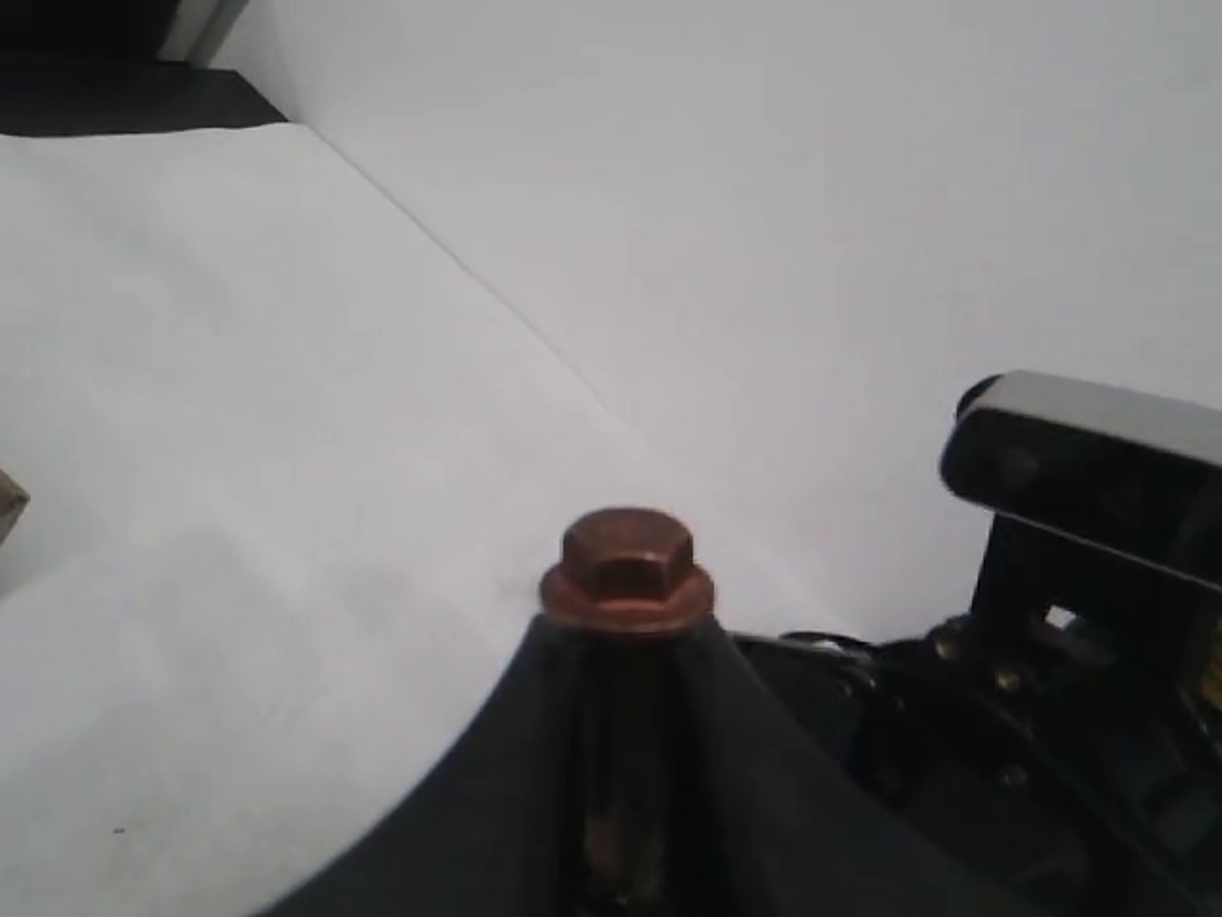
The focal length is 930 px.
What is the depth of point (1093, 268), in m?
0.525
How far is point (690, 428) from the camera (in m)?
0.655
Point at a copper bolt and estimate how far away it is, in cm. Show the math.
Position in the image: (625, 577)
Opposite edges: (548, 572), (705, 572)
Apparent size = 705 - 548 = 157 px
Physical size ≈ 1.9 cm
Depth = focal length · physical size / apparent size = 930 · 1.9 / 157 = 11.3 cm
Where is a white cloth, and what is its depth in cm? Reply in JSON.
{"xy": [308, 463], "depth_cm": 46.1}
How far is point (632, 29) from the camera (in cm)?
57.8
